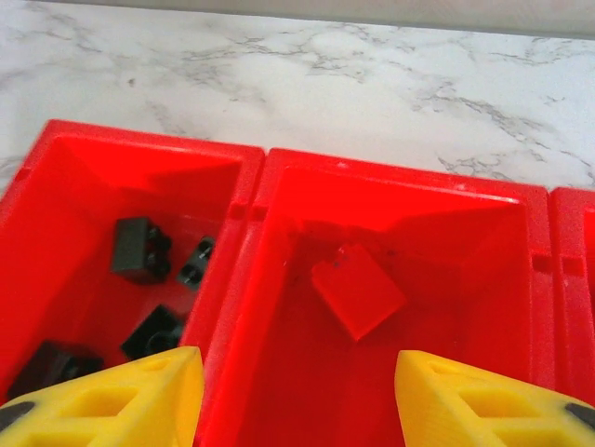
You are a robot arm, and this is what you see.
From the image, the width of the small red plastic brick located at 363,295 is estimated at 3 cm.
